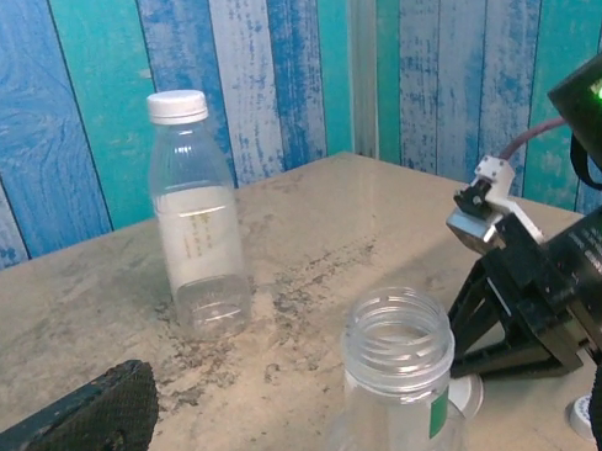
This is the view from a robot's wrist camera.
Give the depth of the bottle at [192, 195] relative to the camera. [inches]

It's about 13.8 in away.

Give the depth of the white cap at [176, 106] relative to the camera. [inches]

It's about 13.0 in away.

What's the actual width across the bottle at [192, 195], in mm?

Looks like 58 mm.

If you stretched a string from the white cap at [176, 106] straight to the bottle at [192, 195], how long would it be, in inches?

I'd say 2.5 in.

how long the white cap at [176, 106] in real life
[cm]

Probably 3.8 cm.

